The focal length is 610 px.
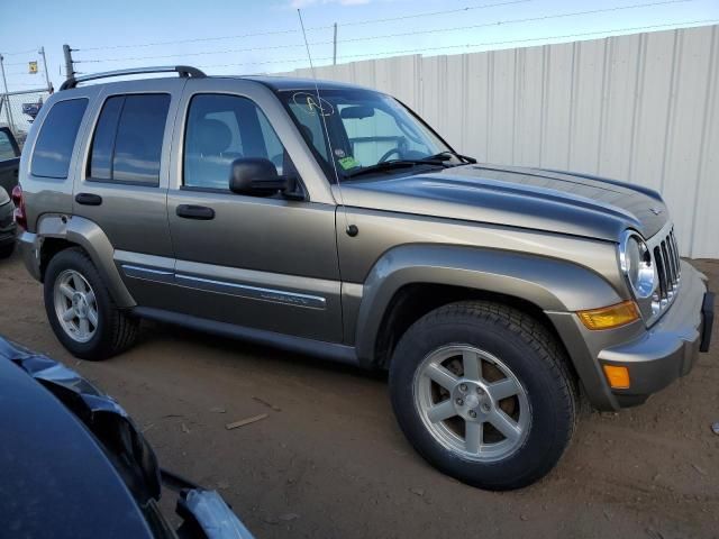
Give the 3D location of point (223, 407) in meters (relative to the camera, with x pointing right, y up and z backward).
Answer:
(-0.85, -0.86, -3.79)

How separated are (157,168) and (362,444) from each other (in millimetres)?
2112

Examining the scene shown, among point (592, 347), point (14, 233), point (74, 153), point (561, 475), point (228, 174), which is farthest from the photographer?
point (14, 233)

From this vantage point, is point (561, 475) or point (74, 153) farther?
point (74, 153)

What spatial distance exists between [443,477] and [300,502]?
71cm

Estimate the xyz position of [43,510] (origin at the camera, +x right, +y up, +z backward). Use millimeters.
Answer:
(-663, -505, -1278)

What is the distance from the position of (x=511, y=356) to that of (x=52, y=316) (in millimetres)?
3630

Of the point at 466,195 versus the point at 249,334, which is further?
the point at 249,334

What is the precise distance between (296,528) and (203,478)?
623mm

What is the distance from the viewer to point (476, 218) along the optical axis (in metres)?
2.77

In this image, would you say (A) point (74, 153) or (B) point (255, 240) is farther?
(A) point (74, 153)

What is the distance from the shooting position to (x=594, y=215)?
2.68 m

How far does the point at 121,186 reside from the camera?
402 centimetres

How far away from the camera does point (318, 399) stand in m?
3.85

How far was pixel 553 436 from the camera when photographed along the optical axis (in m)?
2.65

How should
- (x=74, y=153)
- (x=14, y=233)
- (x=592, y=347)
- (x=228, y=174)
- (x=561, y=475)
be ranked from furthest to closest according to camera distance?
(x=14, y=233) > (x=74, y=153) > (x=228, y=174) > (x=561, y=475) > (x=592, y=347)

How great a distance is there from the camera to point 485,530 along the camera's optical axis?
262 cm

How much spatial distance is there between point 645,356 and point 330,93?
7.74 ft

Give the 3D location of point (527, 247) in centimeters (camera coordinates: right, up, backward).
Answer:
(73, 10, -265)

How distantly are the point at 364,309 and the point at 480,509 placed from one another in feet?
3.53

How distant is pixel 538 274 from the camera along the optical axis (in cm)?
260

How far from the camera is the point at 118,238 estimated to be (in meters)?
4.10

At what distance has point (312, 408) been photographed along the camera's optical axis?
3.74 m
